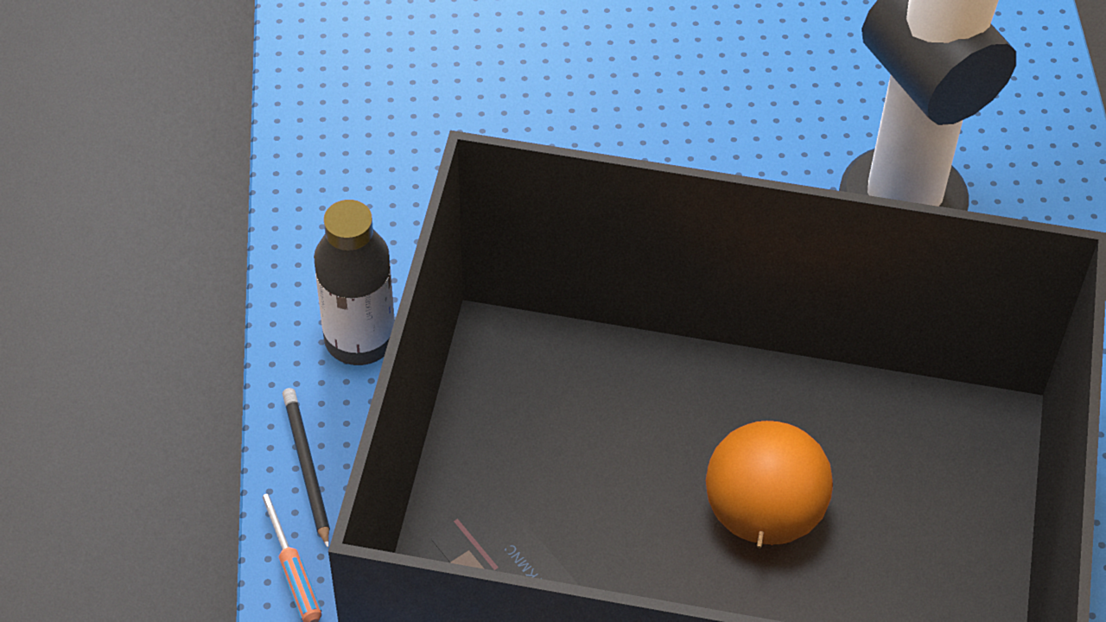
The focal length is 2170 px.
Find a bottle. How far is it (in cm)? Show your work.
Location: (353, 285)
Endpoints: (317, 285), (391, 279)
Size in pixels = √((391 − 317)² + (285 − 279)²) = 74 px
Actual size ≈ 4.6 cm
Distance from the camera = focal length × actual size / size in pixels = 2170 × 4.6 / 74 = 134.9 cm
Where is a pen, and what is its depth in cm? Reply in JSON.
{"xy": [307, 464], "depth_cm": 137.3}
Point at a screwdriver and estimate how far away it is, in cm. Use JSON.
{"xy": [295, 572], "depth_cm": 132.3}
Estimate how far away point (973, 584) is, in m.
1.336
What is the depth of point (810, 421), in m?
1.404
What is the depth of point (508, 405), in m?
1.408
